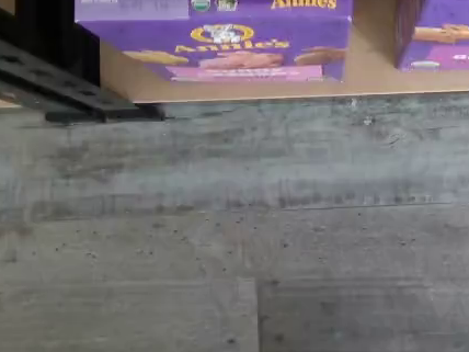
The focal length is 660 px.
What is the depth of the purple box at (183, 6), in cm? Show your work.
Real size ≈ 13.5 cm
Opposite edges: (76, 6), (352, 6)
Size in the image = 352 - 76 = 276 px
Depth = focal length * real size / size in the image = 660 * 13.5 / 276 = 32.3 cm
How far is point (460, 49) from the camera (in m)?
0.434
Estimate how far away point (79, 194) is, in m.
0.598
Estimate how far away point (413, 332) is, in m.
0.558
